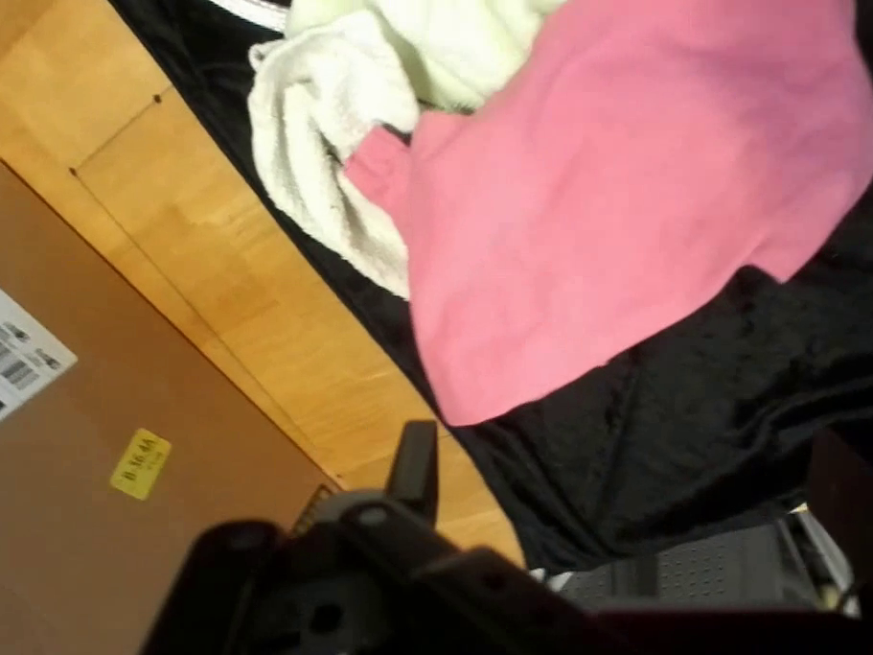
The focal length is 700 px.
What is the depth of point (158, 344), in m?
0.535
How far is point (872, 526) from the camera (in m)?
0.135
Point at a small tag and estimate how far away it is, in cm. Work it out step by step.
Location: (143, 458)
Edge pixels: (126, 493), (155, 435)
Size in the image = √((155 − 126)² + (493 − 435)²) = 65 px
Actual size ≈ 4.5 cm
Distance from the camera = focal length × actual size / size in the image = 700 × 4.5 / 65 = 48.5 cm
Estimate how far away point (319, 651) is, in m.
0.114
